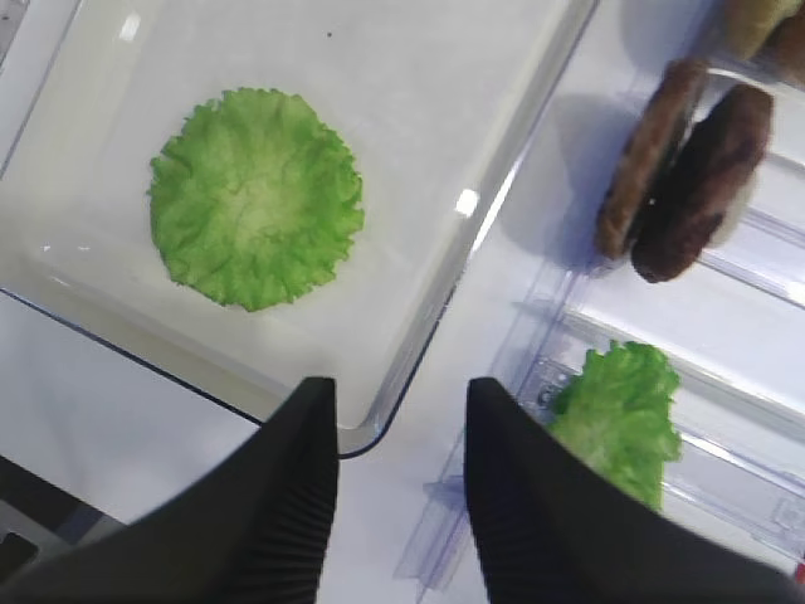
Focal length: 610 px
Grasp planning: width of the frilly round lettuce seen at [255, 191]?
114 millimetres
